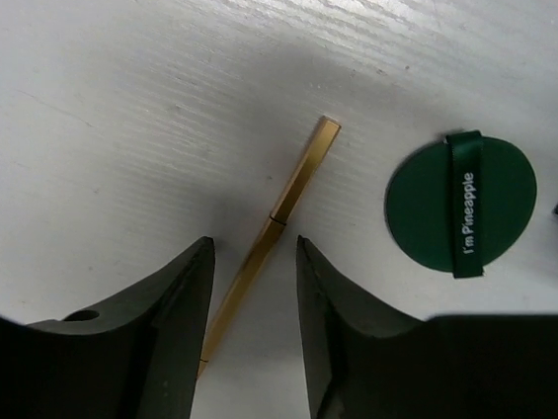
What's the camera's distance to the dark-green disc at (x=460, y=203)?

About 13.1 cm.

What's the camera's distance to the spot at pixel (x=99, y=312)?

About 7.7 cm.

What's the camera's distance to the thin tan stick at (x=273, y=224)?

About 14.2 cm.

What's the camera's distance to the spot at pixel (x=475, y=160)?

About 12.5 cm.

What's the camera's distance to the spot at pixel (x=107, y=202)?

About 14.2 cm.

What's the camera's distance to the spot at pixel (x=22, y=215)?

About 14.5 cm.

